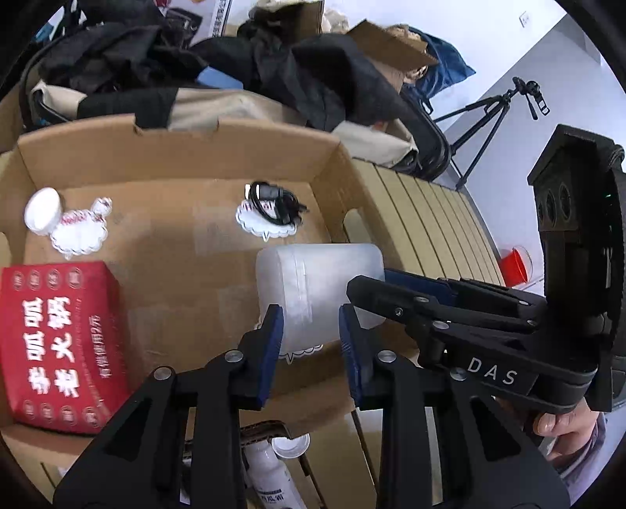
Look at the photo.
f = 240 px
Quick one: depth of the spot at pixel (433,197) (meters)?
0.441 meters

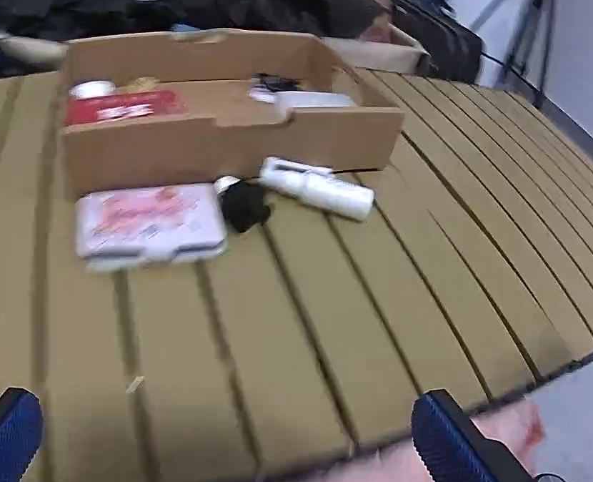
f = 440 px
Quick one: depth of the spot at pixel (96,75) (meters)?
0.452 meters

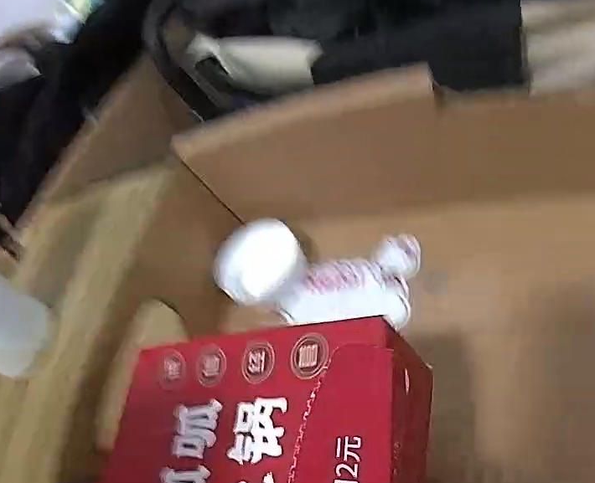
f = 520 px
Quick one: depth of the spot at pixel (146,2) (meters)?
0.565 meters

